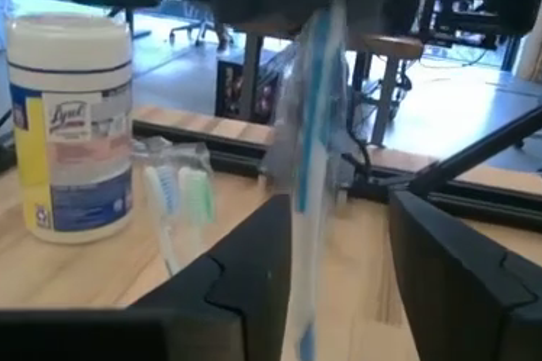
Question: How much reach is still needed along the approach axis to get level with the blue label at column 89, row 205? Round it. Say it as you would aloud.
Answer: thirty-one centimetres

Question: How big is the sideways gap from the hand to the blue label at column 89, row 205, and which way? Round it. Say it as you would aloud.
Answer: left: twenty-two centimetres

